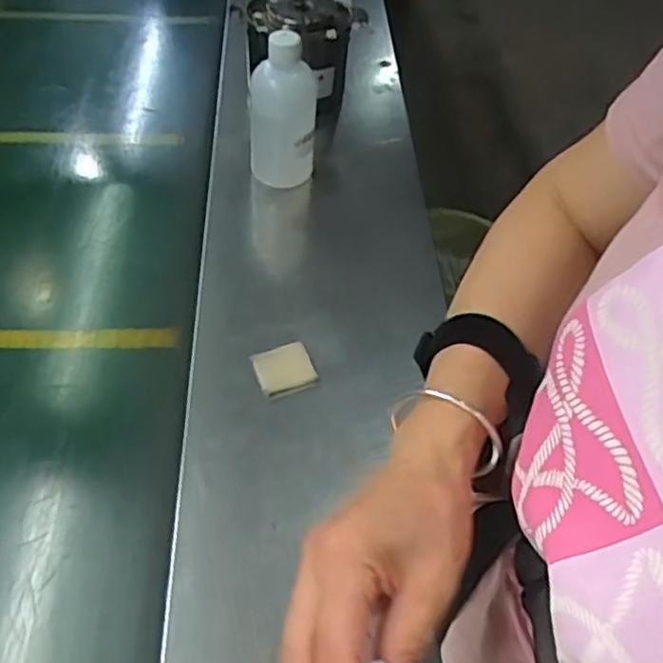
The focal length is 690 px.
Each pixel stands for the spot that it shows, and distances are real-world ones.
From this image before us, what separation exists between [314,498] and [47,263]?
2.845ft

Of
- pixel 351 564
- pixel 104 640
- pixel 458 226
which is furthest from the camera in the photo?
pixel 458 226

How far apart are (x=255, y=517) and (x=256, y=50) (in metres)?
0.795

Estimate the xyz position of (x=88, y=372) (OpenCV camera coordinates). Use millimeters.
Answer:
(-250, 43, 714)

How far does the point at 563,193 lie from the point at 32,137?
81.7 cm

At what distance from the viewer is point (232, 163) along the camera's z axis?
1075 mm

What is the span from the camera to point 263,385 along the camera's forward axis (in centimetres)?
67.6

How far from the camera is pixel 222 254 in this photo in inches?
33.86

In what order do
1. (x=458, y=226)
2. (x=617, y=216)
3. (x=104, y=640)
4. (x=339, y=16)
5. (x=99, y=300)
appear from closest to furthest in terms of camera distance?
(x=617, y=216) → (x=104, y=640) → (x=99, y=300) → (x=339, y=16) → (x=458, y=226)

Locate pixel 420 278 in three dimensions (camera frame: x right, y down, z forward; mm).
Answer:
(98, -58, 762)

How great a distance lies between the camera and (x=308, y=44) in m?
0.976

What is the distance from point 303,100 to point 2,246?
635mm

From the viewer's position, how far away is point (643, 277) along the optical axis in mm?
281

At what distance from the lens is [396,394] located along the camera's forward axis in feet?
2.241

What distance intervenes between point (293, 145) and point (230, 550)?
0.509m

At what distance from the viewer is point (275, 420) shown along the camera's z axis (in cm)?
65.9

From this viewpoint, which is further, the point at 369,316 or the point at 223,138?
the point at 223,138

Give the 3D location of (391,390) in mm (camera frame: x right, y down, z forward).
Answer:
(59, 58, 683)

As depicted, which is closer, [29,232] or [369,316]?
[369,316]

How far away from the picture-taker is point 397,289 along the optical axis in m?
0.755

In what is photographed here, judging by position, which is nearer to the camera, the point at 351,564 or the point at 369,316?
the point at 351,564

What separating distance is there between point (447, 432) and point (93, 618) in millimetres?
364

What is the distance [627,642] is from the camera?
0.811 ft
